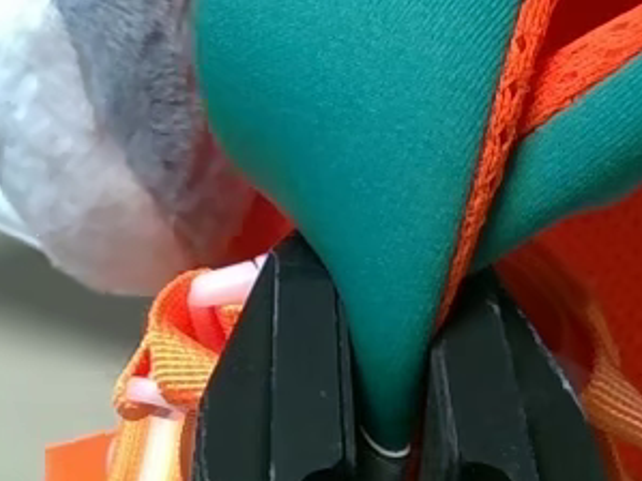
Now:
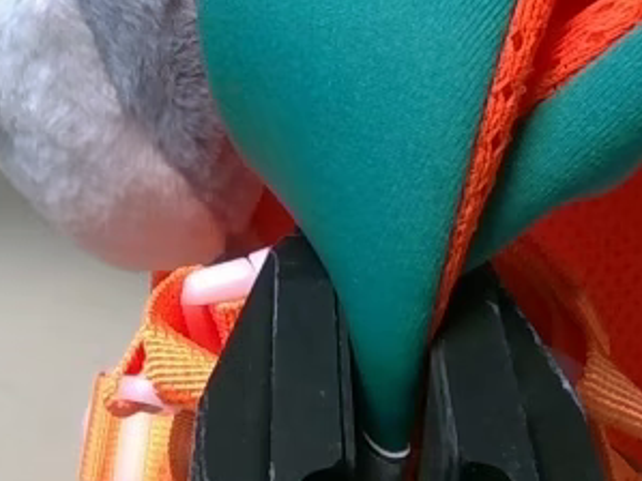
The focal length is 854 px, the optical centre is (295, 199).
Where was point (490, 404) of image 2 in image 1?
on the gripper
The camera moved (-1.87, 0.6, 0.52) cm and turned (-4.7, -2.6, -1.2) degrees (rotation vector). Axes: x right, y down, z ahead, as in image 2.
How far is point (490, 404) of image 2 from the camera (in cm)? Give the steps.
Match in image 1: it moves with the camera, so can't triangulate
Depth by eye ≈ 8.3 cm
